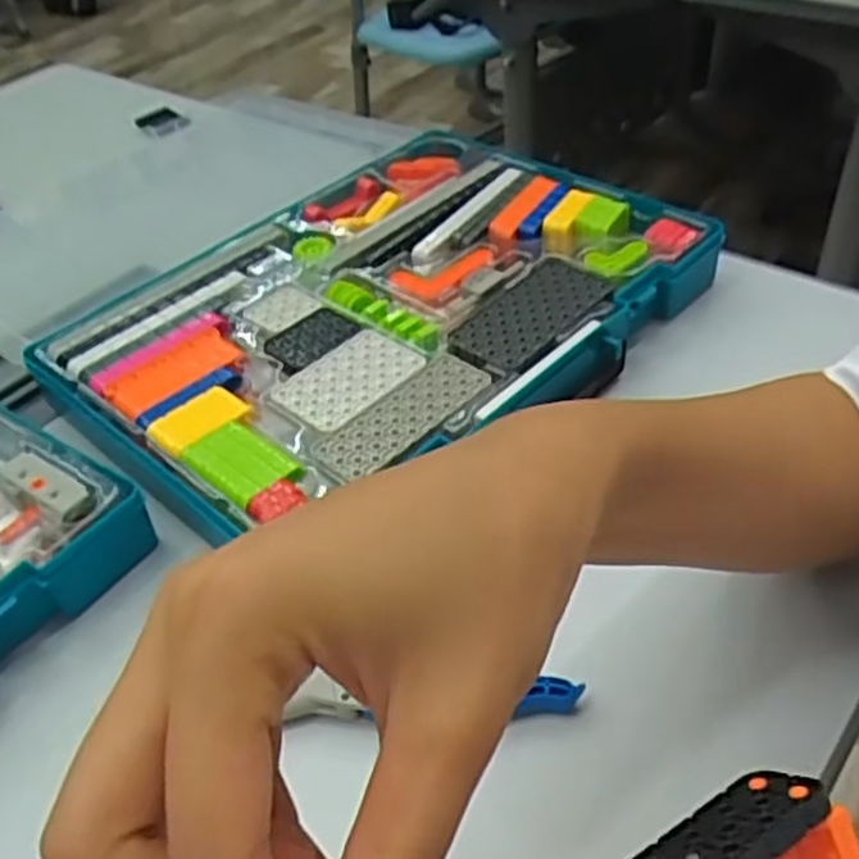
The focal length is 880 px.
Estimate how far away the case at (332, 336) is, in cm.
53.5
